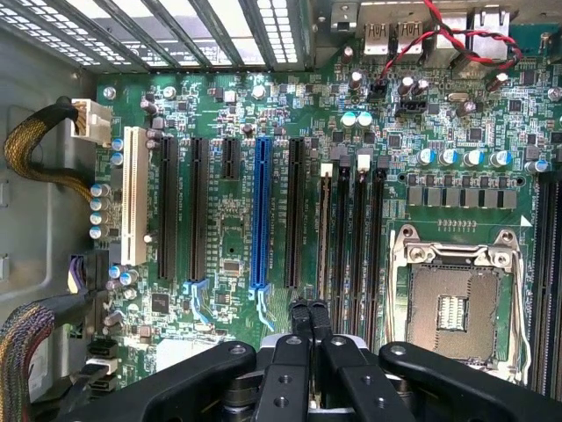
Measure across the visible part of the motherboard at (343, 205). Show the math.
Real span ≈ 27.0 cm
Endpoints: (92, 207), (537, 204)
Span in the image = √((537 - 92)² + (207 - 204)²) = 445 px
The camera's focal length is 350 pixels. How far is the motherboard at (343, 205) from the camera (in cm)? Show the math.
Depth = focal length × real span / span in the image = 350 × 27.0 / 445 = 21.2 cm
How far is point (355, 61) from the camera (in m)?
0.21
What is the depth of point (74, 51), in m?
0.19
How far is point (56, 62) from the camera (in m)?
0.20
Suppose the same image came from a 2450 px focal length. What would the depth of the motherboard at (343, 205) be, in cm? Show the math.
Depth = focal length × real span / span in the image = 2450 × 27.0 / 445 = 148.7 cm
